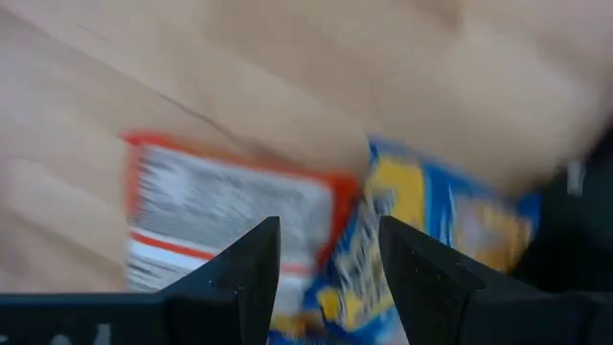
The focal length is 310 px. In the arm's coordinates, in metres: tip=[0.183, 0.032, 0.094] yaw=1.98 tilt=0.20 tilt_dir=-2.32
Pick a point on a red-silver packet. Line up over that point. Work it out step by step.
Red-silver packet: at (230, 211)
Where the gripper would land: (331, 177)
Gap right in the image ≈ -0.060 m
Gap up in the image ≈ -0.017 m
Image right, in the arm's axes = (cos(yaw), sin(yaw)) = (cos(1.98), sin(1.98)) = (-0.398, 0.917)
Image up, in the arm's axes = (-sin(yaw), cos(yaw)) = (-0.917, -0.398)
Move = gap right * image right + gap up * image up = -0.060 * (-0.398, 0.917) + (-0.017) * (-0.917, -0.398) = (0.039, -0.048) m
Goal = tip + move = (0.183, 0.032) + (0.039, -0.048) = (0.222, -0.016) m
Length of the move = sqrt(0.039^2 + (-0.048)^2) = 0.062 m
Lined up to begin with (within 0.02 m)? 0.062 >= 0.02, so no
